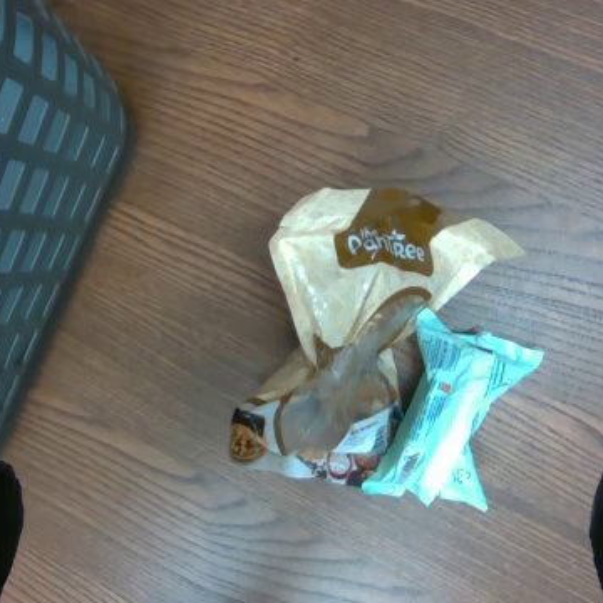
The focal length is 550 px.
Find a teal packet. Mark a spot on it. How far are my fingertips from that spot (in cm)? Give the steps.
Where the fingertips would meet: at (295, 497), depth ≈ 9.5 cm
Teal packet: at (474, 362), depth ≈ 33.4 cm
Forward = object depth - fingertip depth = 33.4 - 9.5 = 23.9 cm
Right of the fingertips ≈ 10.8 cm
Down from the fingertips ≈ 0.2 cm
Straight-line distance = √(forward² + right² + down²) = √(23.9² + 10.8² + 0.2²) = 26.2 cm
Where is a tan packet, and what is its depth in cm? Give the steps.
Pixel: (377, 257)
Edge pixels: (248, 463), (425, 201)
Span in the image = √((425 - 248)² + (463 - 201)²) = 316 px
Actual span ≈ 18.5 cm
Depth = focal length · actual span / span in the image = 550 · 18.5 / 316 = 32.2 cm
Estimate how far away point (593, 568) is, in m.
0.09
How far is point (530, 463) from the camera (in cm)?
37.2
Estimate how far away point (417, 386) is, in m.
0.37
